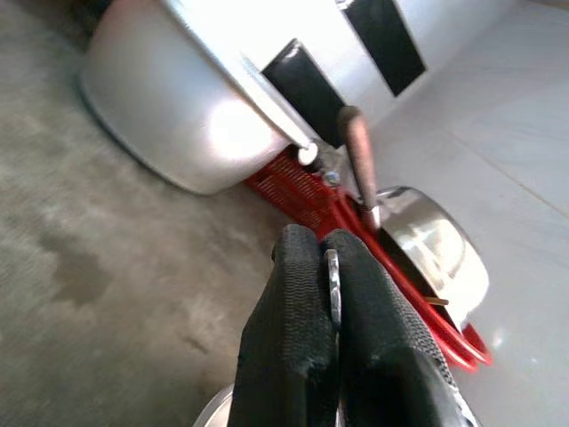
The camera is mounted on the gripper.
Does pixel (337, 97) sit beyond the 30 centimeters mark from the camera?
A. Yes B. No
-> A.
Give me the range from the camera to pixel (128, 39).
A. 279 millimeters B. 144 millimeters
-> A.
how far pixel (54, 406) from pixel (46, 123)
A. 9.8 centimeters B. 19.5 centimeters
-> B.
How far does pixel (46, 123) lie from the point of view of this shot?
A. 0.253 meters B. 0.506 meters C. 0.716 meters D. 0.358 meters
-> A.
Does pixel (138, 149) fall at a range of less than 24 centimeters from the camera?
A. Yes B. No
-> B.
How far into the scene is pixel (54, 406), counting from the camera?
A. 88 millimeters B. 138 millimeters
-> B.
